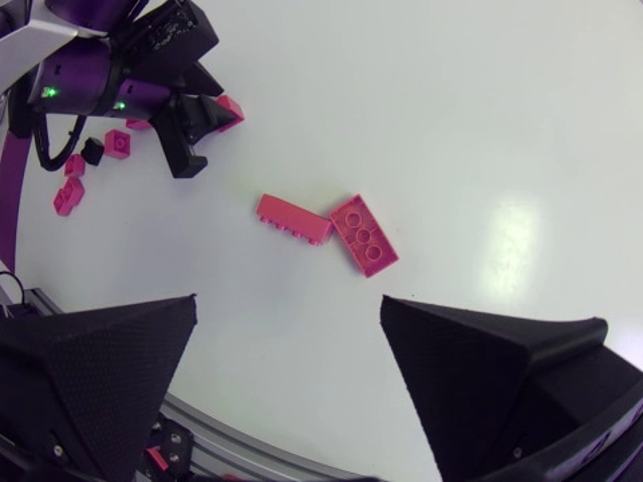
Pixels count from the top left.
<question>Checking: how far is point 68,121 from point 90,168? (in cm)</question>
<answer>Close to 14.4cm.</answer>
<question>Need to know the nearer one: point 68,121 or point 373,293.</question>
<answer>Point 373,293.</answer>
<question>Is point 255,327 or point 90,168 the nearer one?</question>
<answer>It looks like point 255,327 is nearer.</answer>
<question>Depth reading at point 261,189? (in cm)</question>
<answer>Maybe 28.7cm.</answer>
